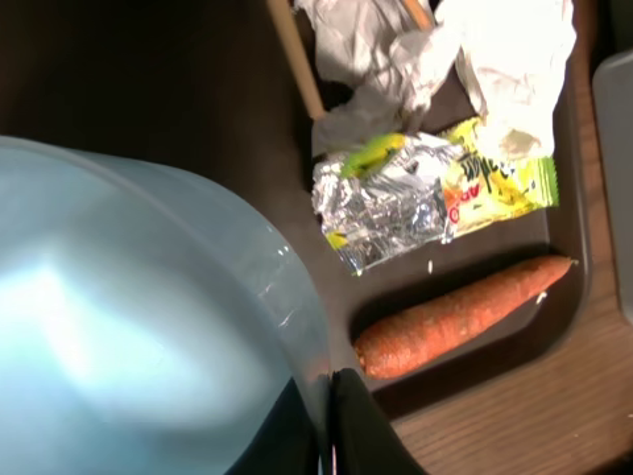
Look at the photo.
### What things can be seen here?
Blue dish, carrot, wrapper, crumpled paper, sticks, dark tray, gripper

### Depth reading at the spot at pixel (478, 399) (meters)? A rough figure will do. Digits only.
0.25

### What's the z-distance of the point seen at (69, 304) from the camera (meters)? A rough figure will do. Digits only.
0.12

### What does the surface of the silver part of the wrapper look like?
Shiny and crinkled

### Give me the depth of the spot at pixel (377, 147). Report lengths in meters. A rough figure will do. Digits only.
0.14

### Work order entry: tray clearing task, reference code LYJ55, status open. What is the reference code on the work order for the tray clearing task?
The reference code is LYJ55.

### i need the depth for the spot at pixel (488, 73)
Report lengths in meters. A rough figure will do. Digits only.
0.19

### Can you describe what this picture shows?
A black gripper is at the edge of a light blue dish, beside a dark tray holding a carrot, an open wrapper, crumpled white paper and thin sticks.

